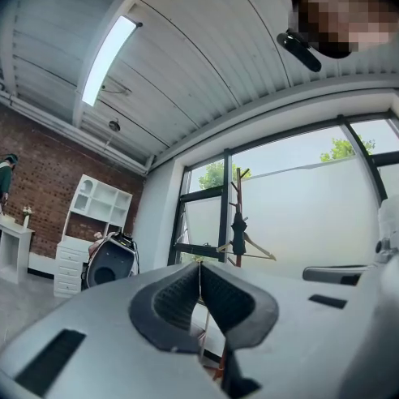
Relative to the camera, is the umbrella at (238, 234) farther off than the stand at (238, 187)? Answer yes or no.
no
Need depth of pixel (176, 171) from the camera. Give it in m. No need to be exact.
approximately 2.15 m
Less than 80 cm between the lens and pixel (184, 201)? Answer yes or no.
no
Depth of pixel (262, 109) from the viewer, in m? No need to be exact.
approximately 1.19 m
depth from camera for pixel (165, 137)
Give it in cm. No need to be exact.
approximately 204 cm
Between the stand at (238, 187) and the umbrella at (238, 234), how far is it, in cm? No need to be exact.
approximately 33 cm
